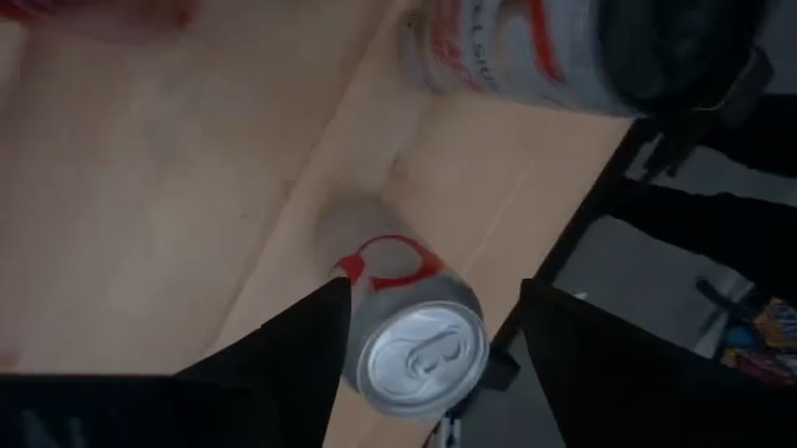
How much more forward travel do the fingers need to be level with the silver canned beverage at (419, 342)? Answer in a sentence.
In the gripper's forward direction, the gap from the tips to the silver canned beverage at (419, 342) measures 33 mm.
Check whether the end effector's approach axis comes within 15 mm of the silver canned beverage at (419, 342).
no
